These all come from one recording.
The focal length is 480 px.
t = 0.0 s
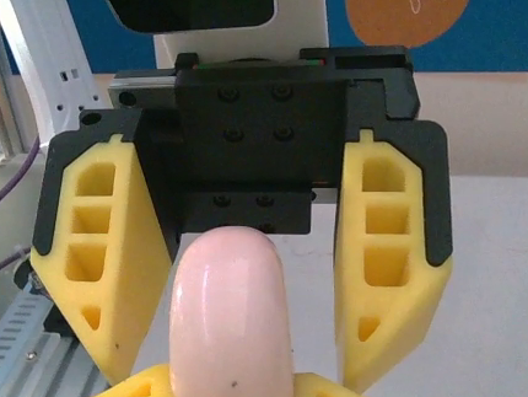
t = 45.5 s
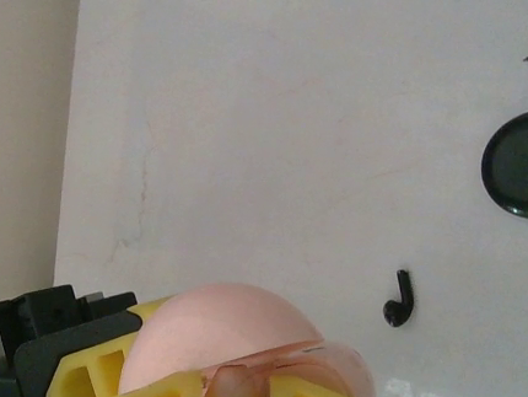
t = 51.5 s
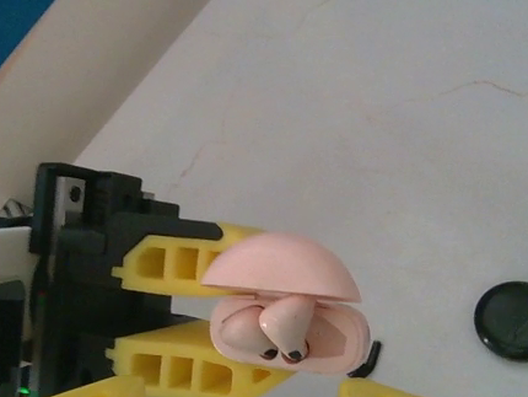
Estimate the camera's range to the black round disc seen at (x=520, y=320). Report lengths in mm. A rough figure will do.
293 mm
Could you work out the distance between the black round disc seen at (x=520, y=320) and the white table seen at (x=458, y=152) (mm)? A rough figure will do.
141 mm
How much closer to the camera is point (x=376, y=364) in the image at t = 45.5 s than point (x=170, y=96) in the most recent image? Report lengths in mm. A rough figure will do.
321 mm
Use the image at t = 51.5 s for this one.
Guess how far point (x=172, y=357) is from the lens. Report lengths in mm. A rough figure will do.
145 mm
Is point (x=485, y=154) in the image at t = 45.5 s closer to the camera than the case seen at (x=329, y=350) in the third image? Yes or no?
No
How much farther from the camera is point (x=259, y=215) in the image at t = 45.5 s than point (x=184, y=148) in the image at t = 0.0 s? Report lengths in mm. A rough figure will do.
203 mm
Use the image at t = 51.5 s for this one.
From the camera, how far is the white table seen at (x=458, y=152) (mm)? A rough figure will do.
383 mm
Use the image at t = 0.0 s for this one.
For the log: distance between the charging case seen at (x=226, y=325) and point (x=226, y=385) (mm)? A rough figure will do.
9 mm
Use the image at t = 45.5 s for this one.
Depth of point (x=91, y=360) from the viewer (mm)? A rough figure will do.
120 mm
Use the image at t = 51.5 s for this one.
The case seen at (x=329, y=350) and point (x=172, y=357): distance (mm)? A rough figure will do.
52 mm
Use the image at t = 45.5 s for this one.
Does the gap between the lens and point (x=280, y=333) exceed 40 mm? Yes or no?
Yes
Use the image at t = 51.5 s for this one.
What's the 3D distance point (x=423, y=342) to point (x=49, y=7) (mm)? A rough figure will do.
591 mm
